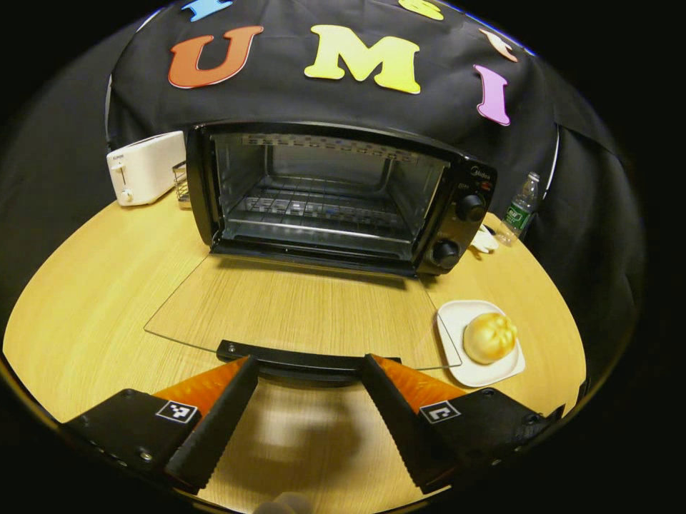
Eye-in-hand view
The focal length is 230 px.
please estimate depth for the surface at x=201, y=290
Around 217 millimeters.
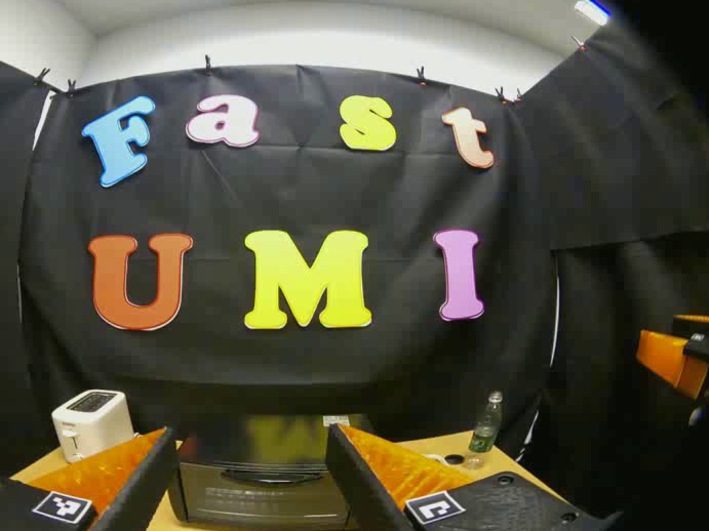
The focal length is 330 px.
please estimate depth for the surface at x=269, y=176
Around 820 millimeters.
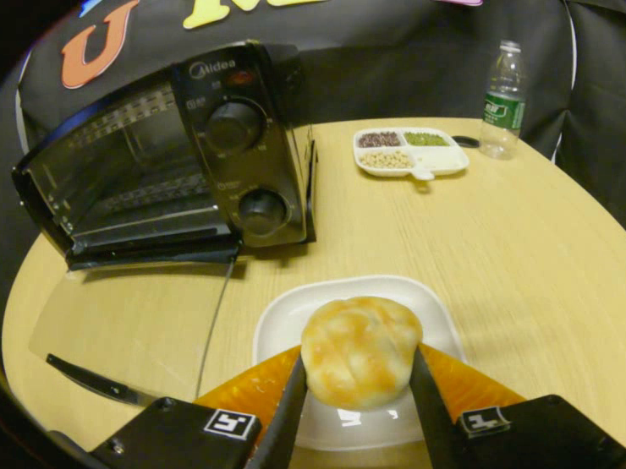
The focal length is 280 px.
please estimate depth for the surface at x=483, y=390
Around 75 millimeters.
